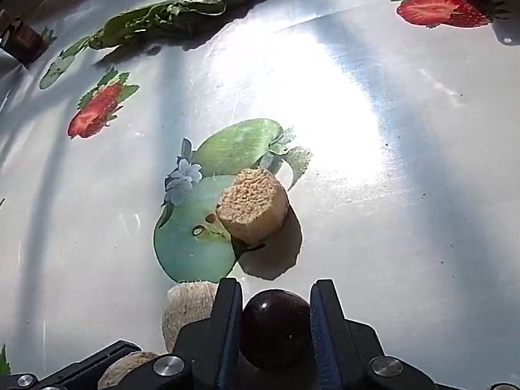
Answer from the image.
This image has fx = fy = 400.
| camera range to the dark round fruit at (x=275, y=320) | 11.2 cm. |
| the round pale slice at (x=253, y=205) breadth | 2.7 cm. |
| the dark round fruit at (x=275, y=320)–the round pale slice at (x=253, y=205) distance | 5.0 cm. |
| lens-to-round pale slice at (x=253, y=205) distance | 14.9 cm. |
